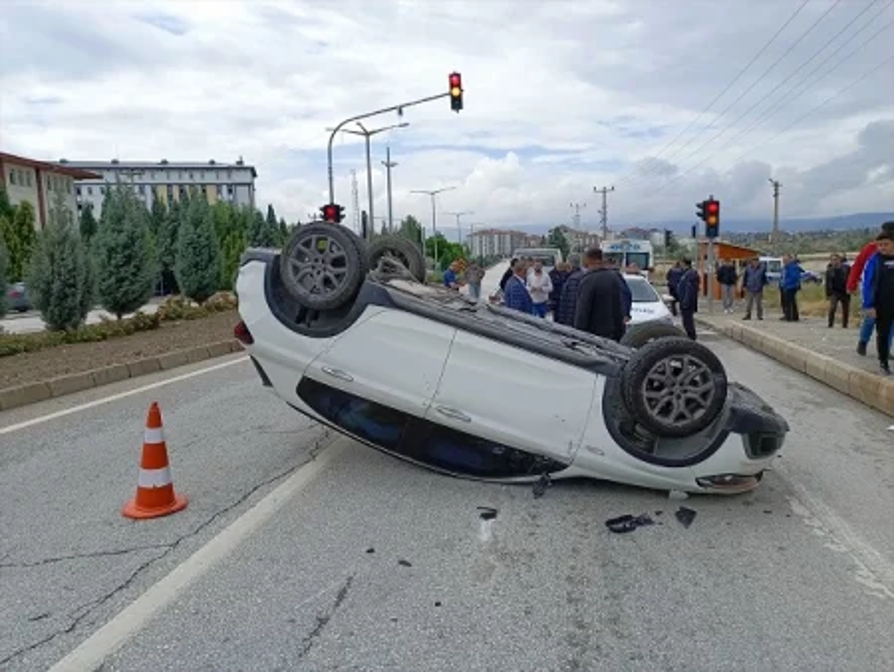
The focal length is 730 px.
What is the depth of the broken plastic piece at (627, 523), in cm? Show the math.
Opposite edges: (606, 528), (653, 518)
Physical size ≈ 28.5 cm
Size in pixels = sqrt((653 - 606)^2 + (528 - 518)^2) = 48 px
Depth = focal length * physical size / size in pixels = 730 * 28.5 / 48 = 433.4 cm
